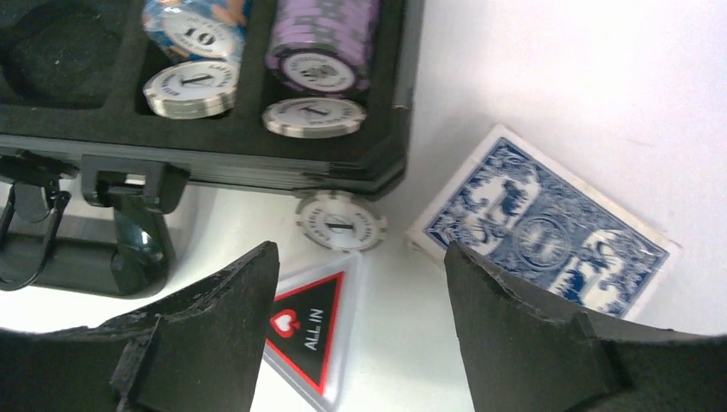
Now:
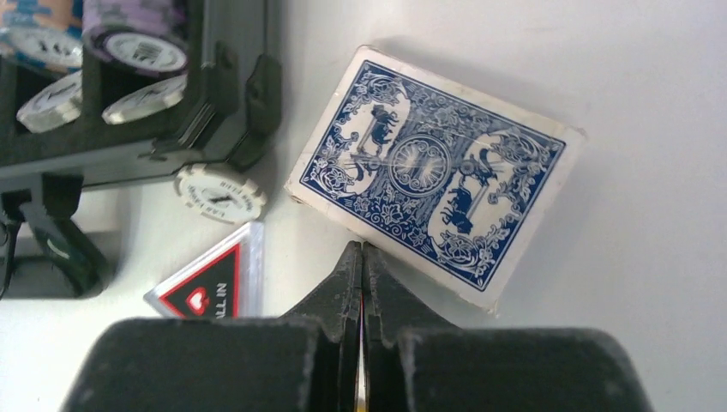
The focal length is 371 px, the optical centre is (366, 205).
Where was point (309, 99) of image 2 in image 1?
[425, 146]
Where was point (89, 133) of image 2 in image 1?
[239, 135]
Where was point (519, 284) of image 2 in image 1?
hidden
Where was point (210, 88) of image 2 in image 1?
[399, 129]
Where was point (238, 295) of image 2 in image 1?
[335, 324]
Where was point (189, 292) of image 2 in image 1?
[275, 312]
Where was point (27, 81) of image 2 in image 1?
[152, 58]
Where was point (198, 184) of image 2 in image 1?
[329, 208]
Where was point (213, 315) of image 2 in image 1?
[302, 341]
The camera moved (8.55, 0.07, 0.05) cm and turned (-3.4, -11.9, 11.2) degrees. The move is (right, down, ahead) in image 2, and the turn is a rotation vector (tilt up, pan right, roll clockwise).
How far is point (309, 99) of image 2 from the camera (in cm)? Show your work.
Same point in image 1: (425, 146)
Lens distortion: small
With the camera's turn undone = (425, 146) rotated by (3.4, 11.9, -11.2) degrees = (493, 100)
Shift in x = 493 − 309 = 184 px
Pixels from centre = 493 − 366 = 127 px
Depth = (focal length × move right − pixels from centre × move ahead) ÷ shift = (371 × 8.55 − 127 × 0.05) ÷ 184 = (3172.05 − 6.35) ÷ 184 = 3165.7 ÷ 184 = 17.2 cm
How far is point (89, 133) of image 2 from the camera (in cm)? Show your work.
Same point in image 1: (239, 135)
Lens distortion: small
With the camera's turn undone = (239, 135) rotated by (3.4, 11.9, -11.2) degrees = (307, 134)
Shift in x = 307 − 89 = 218 px
Pixels from centre = 307 − 366 = -59 px
Depth = (focal length × move right − pixels from centre × move ahead) ÷ shift = (371 × 8.55 − (-59) × 0.05) ÷ 218 = (3172.05 − (-2.95)) ÷ 218 = 3175 ÷ 218 = 14.6 cm
